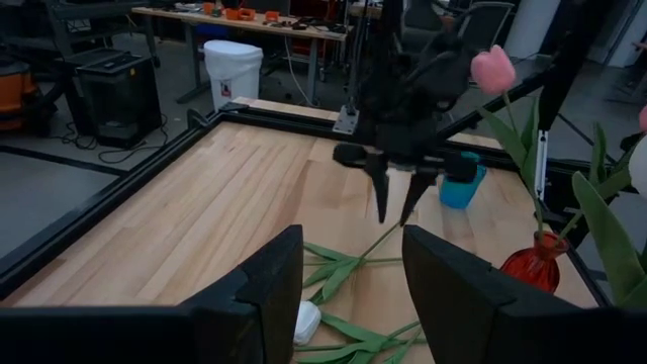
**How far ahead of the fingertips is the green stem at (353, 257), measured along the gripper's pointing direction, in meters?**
Approx. 0.311 m.

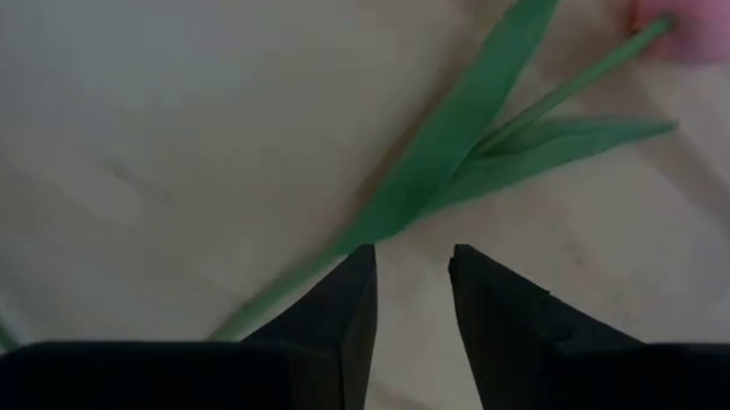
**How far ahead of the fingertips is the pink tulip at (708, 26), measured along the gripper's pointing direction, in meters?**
Approx. 0.024 m.

